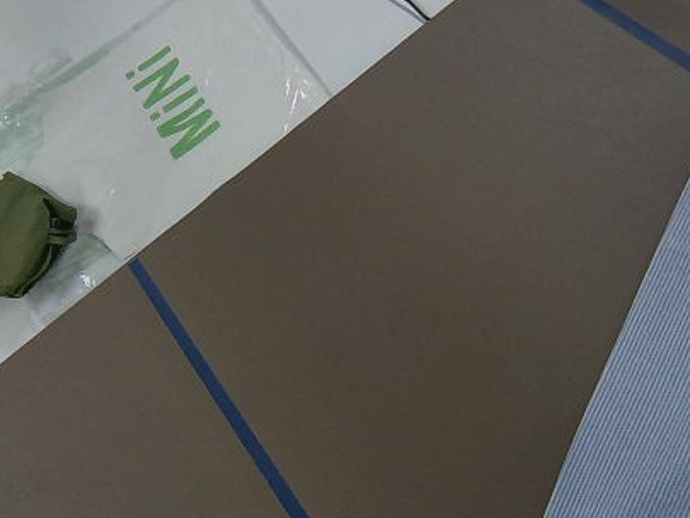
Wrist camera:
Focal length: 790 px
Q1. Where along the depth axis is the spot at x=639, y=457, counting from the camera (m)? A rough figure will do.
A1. 0.44 m.

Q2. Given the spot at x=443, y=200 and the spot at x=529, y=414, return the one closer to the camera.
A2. The spot at x=529, y=414.

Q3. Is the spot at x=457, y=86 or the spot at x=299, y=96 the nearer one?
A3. The spot at x=457, y=86.

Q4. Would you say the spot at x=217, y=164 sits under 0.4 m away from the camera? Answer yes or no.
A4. No.

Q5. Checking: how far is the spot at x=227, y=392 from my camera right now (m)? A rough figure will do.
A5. 0.55 m.

